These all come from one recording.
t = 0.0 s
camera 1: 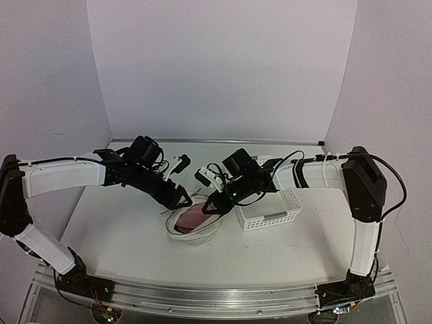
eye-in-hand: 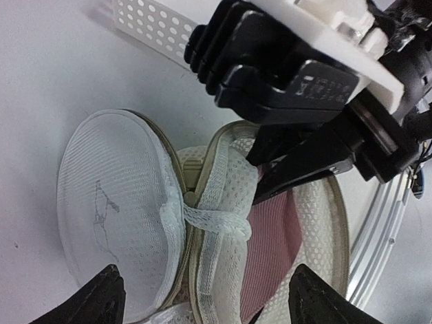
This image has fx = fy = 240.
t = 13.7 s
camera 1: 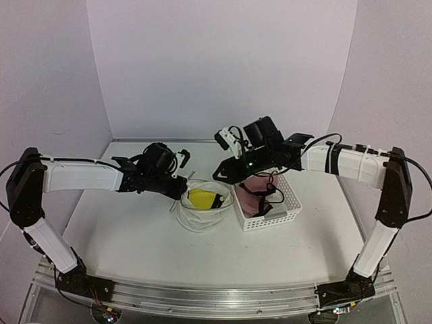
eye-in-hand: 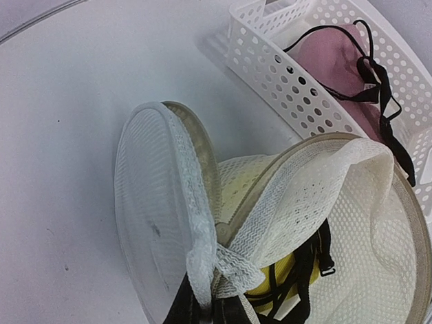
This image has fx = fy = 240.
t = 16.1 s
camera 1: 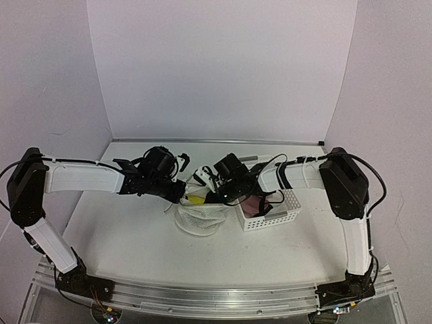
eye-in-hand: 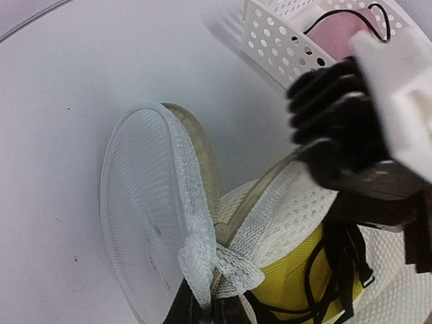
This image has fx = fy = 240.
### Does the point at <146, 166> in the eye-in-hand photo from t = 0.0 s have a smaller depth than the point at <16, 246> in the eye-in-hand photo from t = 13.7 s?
yes

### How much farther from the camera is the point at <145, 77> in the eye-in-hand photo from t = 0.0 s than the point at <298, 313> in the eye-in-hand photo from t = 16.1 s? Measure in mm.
96 mm

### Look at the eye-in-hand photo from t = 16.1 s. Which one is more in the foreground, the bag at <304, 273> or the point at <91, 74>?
the bag at <304, 273>

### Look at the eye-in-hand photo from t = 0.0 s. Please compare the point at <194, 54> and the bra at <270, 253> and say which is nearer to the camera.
the point at <194, 54>

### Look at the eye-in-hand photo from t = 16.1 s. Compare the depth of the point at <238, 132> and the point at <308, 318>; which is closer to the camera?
the point at <308, 318>

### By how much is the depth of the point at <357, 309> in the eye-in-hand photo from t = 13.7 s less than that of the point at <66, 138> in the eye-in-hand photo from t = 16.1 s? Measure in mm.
75 mm

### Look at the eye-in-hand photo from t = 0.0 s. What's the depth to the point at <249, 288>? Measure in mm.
139 mm

